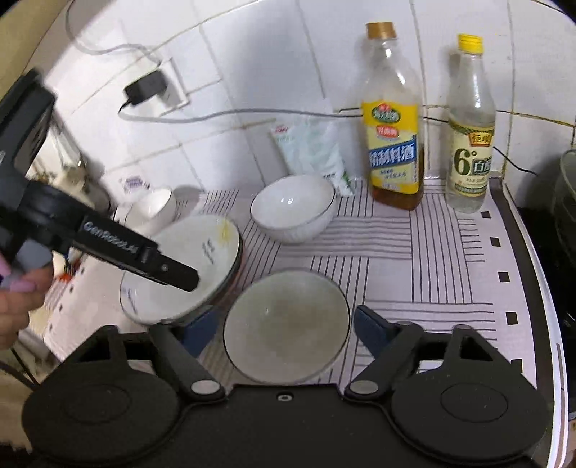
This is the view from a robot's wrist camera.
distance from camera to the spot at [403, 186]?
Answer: 33.8 centimetres.
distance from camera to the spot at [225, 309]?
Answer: 33.1 centimetres.
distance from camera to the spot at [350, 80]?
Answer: 32.4 centimetres.
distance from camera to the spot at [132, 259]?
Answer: 14.0 centimetres.
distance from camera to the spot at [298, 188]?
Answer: 39.7 centimetres.
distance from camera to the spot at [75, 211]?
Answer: 10.2 centimetres.
